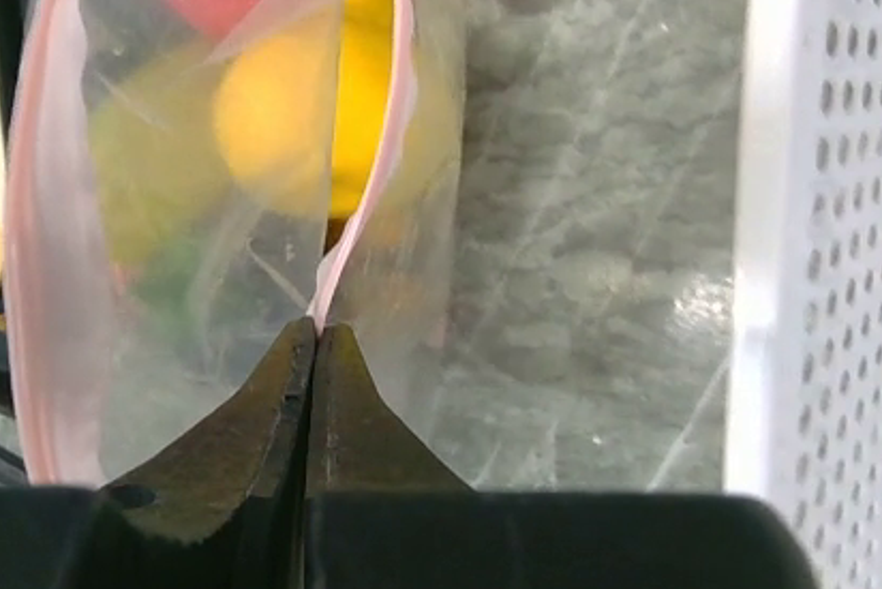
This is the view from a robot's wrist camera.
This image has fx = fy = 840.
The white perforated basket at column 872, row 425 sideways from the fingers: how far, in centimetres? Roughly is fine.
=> Right 14 cm.
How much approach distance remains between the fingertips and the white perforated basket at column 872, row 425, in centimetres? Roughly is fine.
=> 2 cm.
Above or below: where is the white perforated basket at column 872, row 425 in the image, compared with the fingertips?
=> Below.
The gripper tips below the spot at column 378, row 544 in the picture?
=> No.
